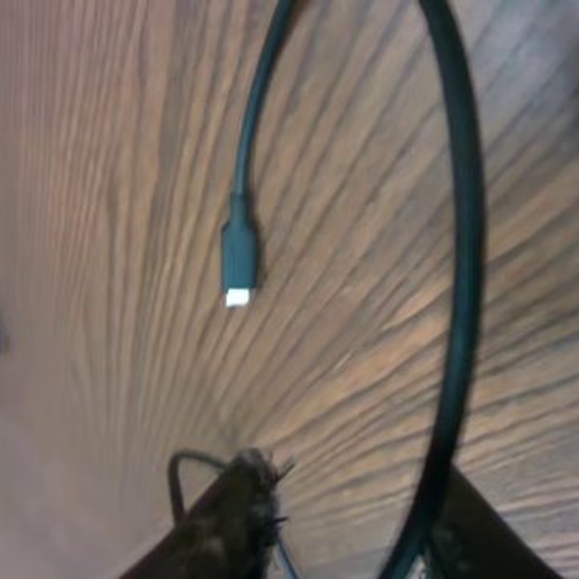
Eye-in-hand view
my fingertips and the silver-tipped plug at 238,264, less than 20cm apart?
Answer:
Yep.
